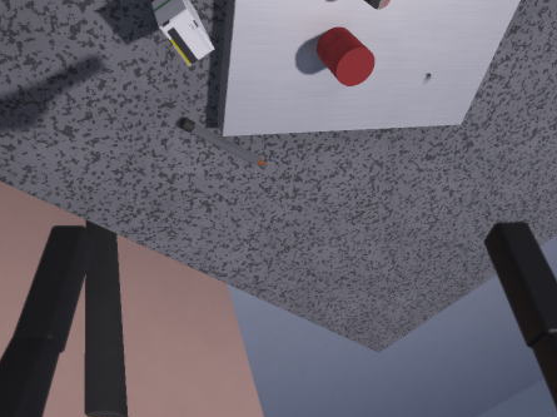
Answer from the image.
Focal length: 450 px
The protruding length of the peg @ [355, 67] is 3.3 cm.
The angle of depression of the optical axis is 42 degrees.
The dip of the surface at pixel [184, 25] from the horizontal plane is 0 degrees.
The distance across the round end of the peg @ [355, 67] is 2.6 cm.
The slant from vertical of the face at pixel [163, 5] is 0 degrees.
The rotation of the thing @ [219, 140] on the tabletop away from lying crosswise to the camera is 42 degrees.
